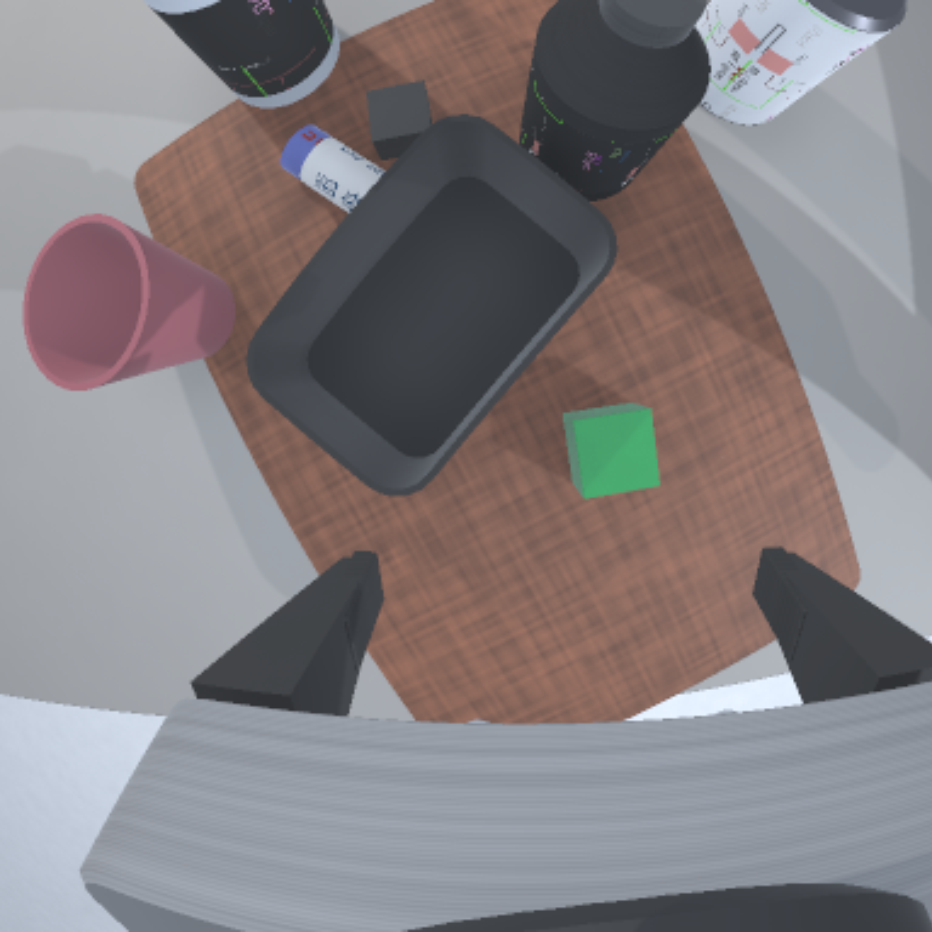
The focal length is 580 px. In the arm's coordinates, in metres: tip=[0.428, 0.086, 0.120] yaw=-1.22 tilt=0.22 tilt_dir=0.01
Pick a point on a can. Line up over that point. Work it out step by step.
Can: at (782, 49)
Going straight down, the gripper lands at: (526, 461)
Error right in the image ≈ 0.101 m
Error up in the image ≈ 0.185 m
Image right, in the arm's axes = (cos(yaw), sin(yaw)) = (cos(-1.22), sin(-1.22)) = (0.344, -0.939)
Image up, in the arm's axes = (-sin(yaw), cos(yaw)) = (0.939, 0.344)
Move = error right × image right + error up × image up = 0.101 × (0.344, -0.939) + 0.185 × (0.939, 0.344) = (0.208, -0.031) m
Goal = tip + move = (0.428, 0.086) + (0.208, -0.031) = (0.636, 0.055) m
Distance to move = √(0.208² + (-0.031)²) = 0.210 m
Lined up to begin with (within 0.02 m)? 0.210 ≥ 0.02, so no
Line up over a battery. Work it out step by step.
Battery: at (328, 166)
Going straight down, the gripper lands at: (526, 461)
Error right in the image ≈ -0.091 m
Error up in the image ≈ 0.142 m
Image right, in the arm's axes = (cos(yaw), sin(yaw)) = (cos(-1.22), sin(-1.22)) = (0.344, -0.939)
Image up, in the arm's axes = (-sin(yaw), cos(yaw)) = (0.939, 0.344)
Move = error right × image right + error up × image up = -0.091 × (0.344, -0.939) + 0.142 × (0.939, 0.344) = (0.102, 0.134) m
Goal = tip + move = (0.428, 0.086) + (0.102, 0.134) = (0.530, 0.220) m
Distance to move = √(0.102² + 0.134²) = 0.168 m
Lined up to begin with (within 0.02 m)? 0.168 ≥ 0.02, so no
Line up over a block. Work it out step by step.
Block: at (612, 450)
Going straight down, the gripper lands at: (526, 461)
Error right in the image ≈ 0.036 m
Error up in the image ≈ 0.010 m
Image right, in the arm's axes = (cos(yaw), sin(yaw)) = (cos(-1.22), sin(-1.22)) = (0.344, -0.939)
Image up, in the arm's axes = (-sin(yaw), cos(yaw)) = (0.939, 0.344)
Move = error right × image right + error up × image up = 0.036 × (0.344, -0.939) + 0.010 × (0.939, 0.344) = (0.022, -0.030) m
Goal = tip + move = (0.428, 0.086) + (0.022, -0.030) = (0.450, 0.056) m
Distance to move = √(0.022² + (-0.030)²) = 0.037 m
Lined up to begin with (within 0.02 m)? 0.037 ≥ 0.02, so no
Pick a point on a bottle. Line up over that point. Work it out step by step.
Bottle: at (612, 88)
Going straight down, the gripper lands at: (526, 461)
Error right in the image ≈ 0.021 m
Error up in the image ≈ 0.139 m
Image right, in the arm's axes = (cos(yaw), sin(yaw)) = (cos(-1.22), sin(-1.22)) = (0.344, -0.939)
Image up, in the arm's axes = (-sin(yaw), cos(yaw)) = (0.939, 0.344)
Move = error right × image right + error up × image up = 0.021 × (0.344, -0.939) + 0.139 × (0.939, 0.344) = (0.138, 0.028) m
Goal = tip + move = (0.428, 0.086) + (0.138, 0.028) = (0.566, 0.114) m
Distance to move = √(0.138² + 0.028²) = 0.141 m
Lined up to begin with (within 0.02 m)? 0.141 ≥ 0.02, so no
